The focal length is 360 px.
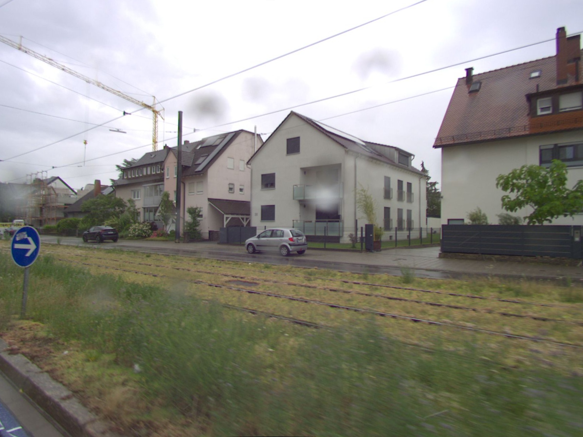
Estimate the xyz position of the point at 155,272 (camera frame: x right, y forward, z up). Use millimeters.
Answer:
(-4794, 12548, -1860)

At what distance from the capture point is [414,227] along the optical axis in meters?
40.0

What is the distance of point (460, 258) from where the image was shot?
17905mm

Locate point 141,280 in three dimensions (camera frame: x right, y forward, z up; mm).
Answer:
(-4549, 10813, -1817)

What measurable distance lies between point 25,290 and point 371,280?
28.6 feet

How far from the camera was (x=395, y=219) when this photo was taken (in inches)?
1411

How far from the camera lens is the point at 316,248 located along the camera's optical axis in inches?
963

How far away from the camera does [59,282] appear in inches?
348

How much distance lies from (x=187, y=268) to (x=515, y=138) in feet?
62.0

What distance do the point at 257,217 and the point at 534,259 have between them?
22000mm

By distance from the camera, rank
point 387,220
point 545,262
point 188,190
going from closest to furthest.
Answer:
point 545,262, point 387,220, point 188,190

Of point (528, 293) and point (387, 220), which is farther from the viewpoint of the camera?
point (387, 220)

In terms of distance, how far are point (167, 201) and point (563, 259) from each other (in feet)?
102

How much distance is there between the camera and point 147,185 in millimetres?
43974

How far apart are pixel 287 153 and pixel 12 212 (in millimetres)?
66264

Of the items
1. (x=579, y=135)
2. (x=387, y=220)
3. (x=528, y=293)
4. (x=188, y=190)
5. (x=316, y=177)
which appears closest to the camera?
(x=528, y=293)

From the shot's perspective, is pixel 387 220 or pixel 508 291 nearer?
pixel 508 291

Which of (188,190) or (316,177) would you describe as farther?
(188,190)

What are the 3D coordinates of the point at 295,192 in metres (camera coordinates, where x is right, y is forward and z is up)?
(0.33, 30.29, 2.12)

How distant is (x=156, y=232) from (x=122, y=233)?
14.6 feet

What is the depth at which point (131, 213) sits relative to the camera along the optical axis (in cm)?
3859

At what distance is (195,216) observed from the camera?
36327 millimetres

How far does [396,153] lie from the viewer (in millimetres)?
37006
